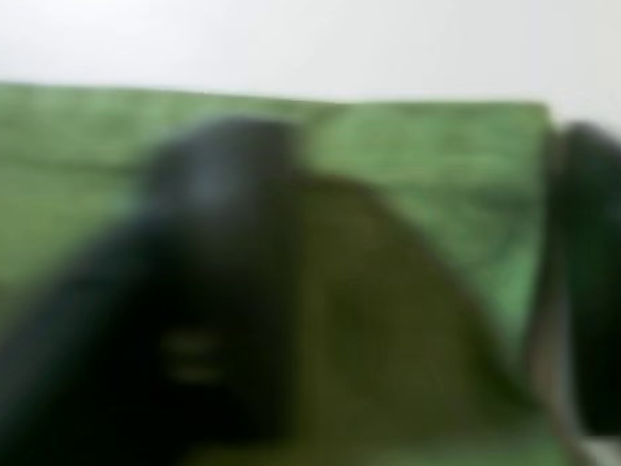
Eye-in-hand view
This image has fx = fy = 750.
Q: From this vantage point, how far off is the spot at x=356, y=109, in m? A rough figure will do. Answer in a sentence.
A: From the lens, the spot at x=356, y=109 is about 0.12 m away.
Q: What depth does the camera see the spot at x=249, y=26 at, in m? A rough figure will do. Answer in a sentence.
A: The camera sees the spot at x=249, y=26 at a depth of 0.12 m.
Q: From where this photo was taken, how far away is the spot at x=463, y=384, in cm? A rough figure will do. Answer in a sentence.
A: The camera is separated from the spot at x=463, y=384 by 10 cm.
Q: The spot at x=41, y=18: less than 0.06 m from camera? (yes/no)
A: no
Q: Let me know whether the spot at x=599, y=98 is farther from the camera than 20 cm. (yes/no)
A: no
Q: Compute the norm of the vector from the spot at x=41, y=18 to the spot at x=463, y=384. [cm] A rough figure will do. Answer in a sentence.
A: Going straight from the spot at x=41, y=18 to the spot at x=463, y=384 covers 9 cm.
